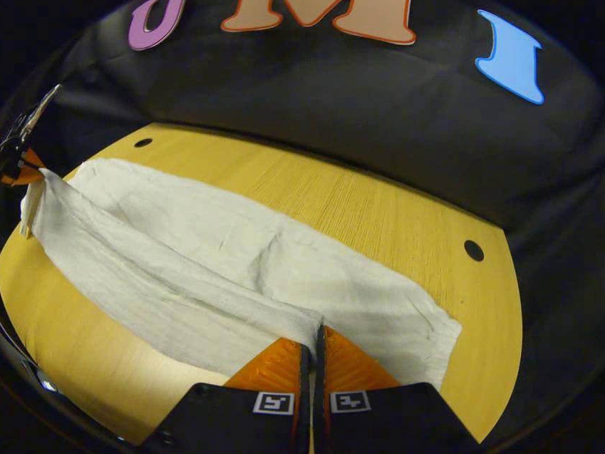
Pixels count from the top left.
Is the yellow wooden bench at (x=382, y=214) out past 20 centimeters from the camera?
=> yes
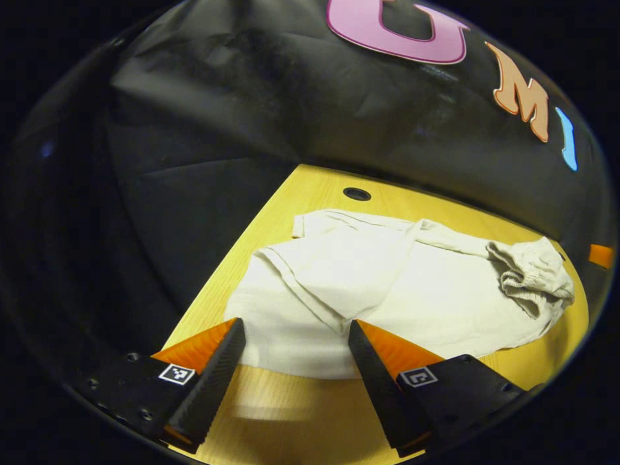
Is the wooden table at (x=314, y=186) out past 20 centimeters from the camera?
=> yes
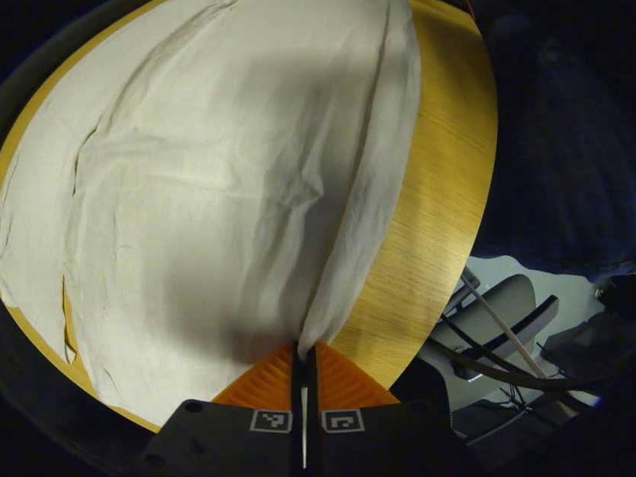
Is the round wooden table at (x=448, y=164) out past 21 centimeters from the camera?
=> no
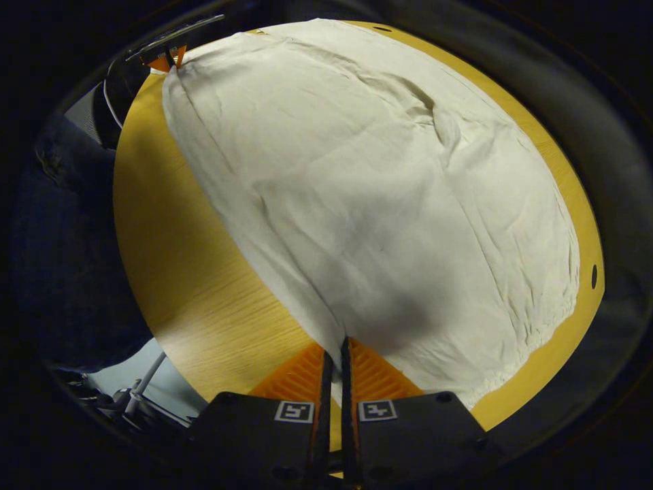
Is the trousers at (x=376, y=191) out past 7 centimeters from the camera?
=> yes
